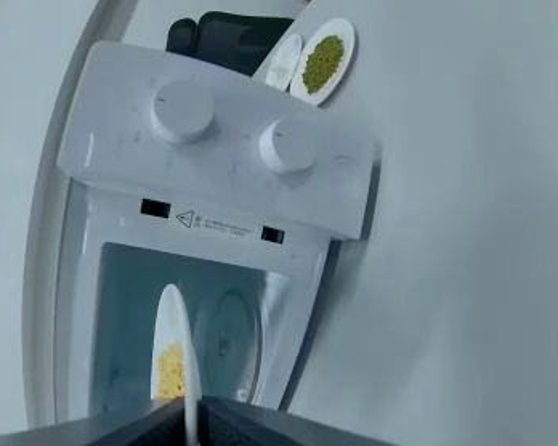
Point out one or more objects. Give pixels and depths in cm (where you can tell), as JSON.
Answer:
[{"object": "plate", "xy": [175, 350]}, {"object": "two-knob panel", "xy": [223, 133], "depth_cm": 16.0}]

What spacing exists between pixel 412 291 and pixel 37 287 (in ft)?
4.37

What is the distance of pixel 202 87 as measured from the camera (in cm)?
14.4

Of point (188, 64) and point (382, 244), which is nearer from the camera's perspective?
point (188, 64)

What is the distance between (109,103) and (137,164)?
0.145 ft

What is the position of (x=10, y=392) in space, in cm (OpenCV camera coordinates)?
(-126.5, 79.8, 50.1)

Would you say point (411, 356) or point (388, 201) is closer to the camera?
point (411, 356)

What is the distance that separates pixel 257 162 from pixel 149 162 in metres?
0.07

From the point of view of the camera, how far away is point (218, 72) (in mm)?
159

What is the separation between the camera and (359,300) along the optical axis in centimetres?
22.4

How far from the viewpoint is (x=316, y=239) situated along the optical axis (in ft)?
0.80

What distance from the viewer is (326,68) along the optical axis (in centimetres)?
34.9

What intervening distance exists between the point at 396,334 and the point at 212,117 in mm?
207

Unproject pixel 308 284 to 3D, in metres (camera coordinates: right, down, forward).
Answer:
(0.031, 0.060, 0.243)

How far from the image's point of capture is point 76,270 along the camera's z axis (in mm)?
135

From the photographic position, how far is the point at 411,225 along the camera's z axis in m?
0.20

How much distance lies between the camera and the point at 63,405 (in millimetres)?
114

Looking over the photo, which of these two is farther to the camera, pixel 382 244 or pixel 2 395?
pixel 2 395
